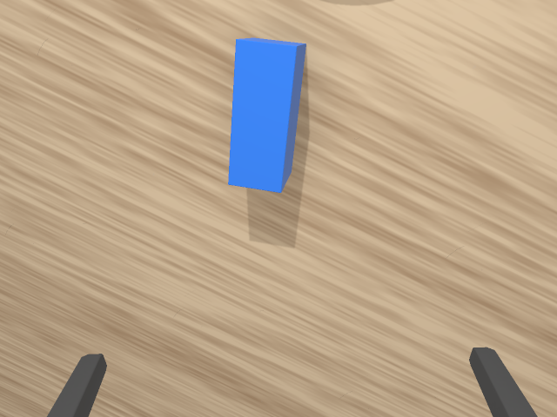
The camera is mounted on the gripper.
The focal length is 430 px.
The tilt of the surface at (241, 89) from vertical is 90°.
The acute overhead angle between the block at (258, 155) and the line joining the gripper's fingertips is 83°.
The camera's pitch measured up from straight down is 25°.
